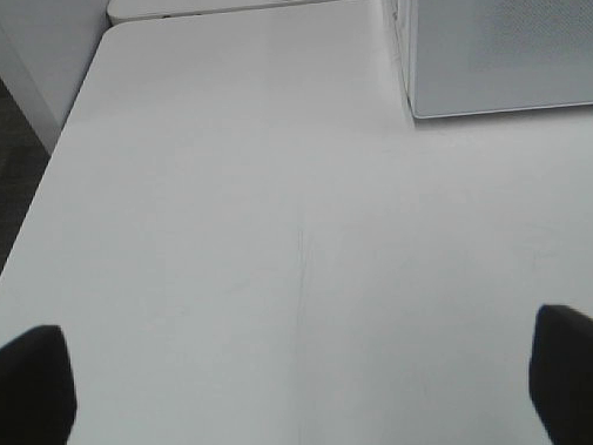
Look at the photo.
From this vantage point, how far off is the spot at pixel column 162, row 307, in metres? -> 0.449 metres or so.
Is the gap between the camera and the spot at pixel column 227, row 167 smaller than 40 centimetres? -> Nope.
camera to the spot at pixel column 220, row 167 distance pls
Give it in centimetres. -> Approximately 54.1 centimetres.
